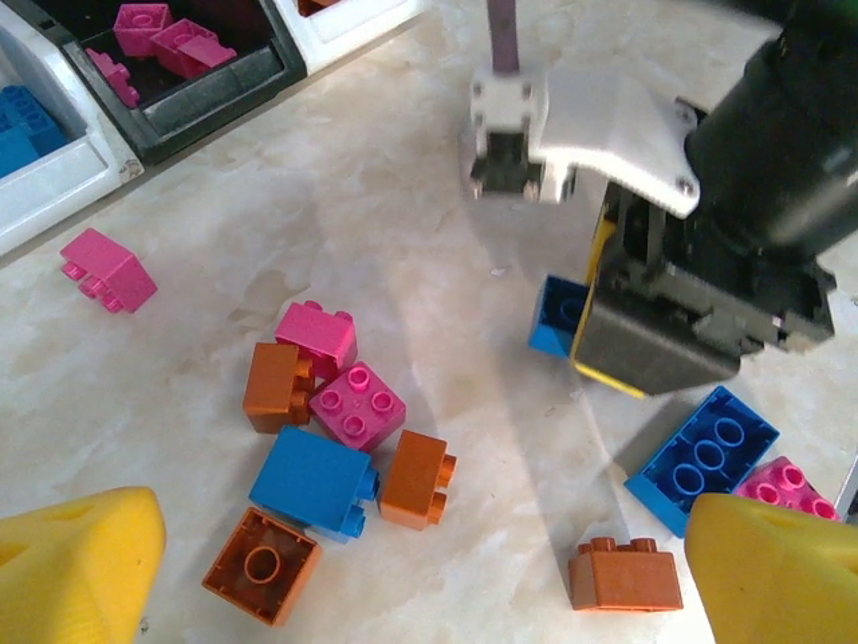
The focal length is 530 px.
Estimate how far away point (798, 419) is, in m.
0.26
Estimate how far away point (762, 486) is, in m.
0.22
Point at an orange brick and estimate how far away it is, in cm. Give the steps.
Location: (611, 577)
Endpoints: (570, 574), (676, 574)
Size in pixels = 676 - 570 = 106 px
Real size ≈ 4.0 cm
Depth = focal length × real size / size in pixels = 530 × 4.0 / 106 = 20.0 cm
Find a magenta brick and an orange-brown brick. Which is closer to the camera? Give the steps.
Magenta brick: at (355, 408), depth ≈ 23.4 cm
Orange-brown brick: at (421, 468), depth ≈ 20.9 cm
Depths: 20.9 < 23.4
Closer: orange-brown brick
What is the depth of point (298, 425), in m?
0.24
